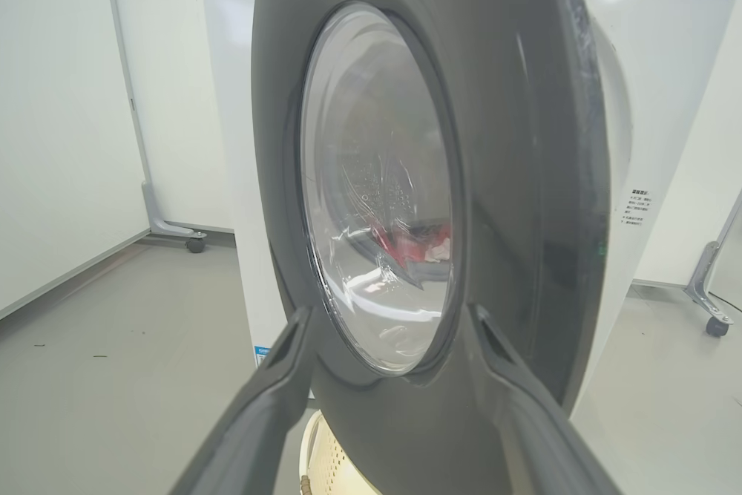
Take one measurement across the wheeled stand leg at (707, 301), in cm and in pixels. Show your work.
Actual size ≈ 21.7 cm
Edge pixels: (700, 258), (714, 336)
Size in pixels = √((714 − 700)² + (336 − 258)²) = 79 px
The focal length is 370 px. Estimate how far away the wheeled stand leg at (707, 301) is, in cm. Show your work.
Distance = focal length × actual size ÷ size in pixels = 370 × 21.7 ÷ 79 = 101.6 cm
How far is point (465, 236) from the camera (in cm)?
13.4
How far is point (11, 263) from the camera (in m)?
0.767
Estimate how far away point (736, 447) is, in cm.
62.4
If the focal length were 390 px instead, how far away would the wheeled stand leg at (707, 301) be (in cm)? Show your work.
Distance = focal length × actual size ÷ size in pixels = 390 × 21.7 ÷ 79 = 107.1 cm
